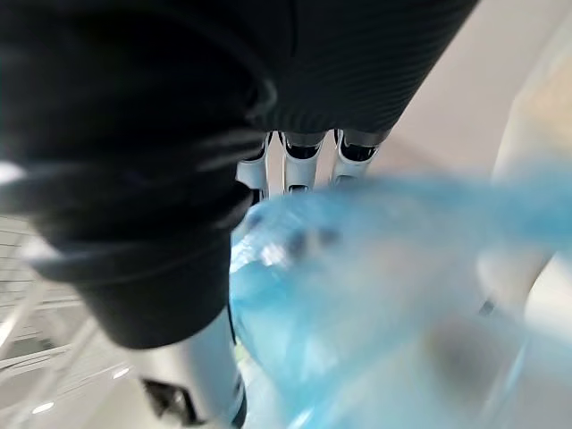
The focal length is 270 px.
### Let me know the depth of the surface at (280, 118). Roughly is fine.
7 centimeters.

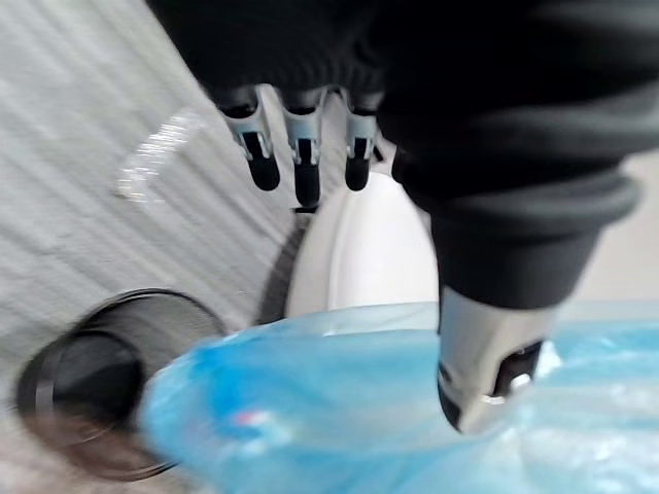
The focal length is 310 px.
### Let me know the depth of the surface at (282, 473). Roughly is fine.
17 centimeters.

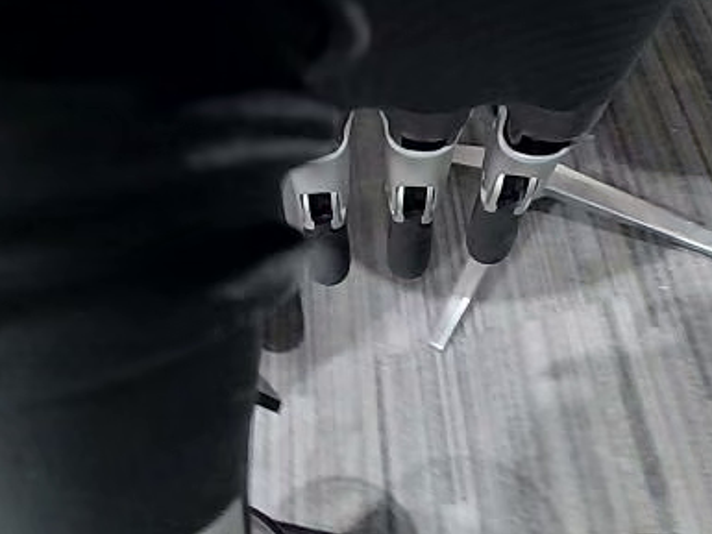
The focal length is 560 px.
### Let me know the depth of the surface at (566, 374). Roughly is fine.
59 centimeters.

